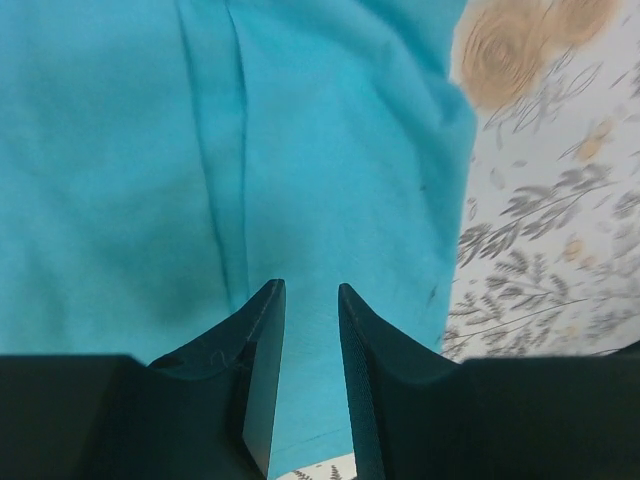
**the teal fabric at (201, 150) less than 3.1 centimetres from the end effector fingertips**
No

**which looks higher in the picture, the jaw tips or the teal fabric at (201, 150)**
The teal fabric at (201, 150)

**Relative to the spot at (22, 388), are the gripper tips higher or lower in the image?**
Higher

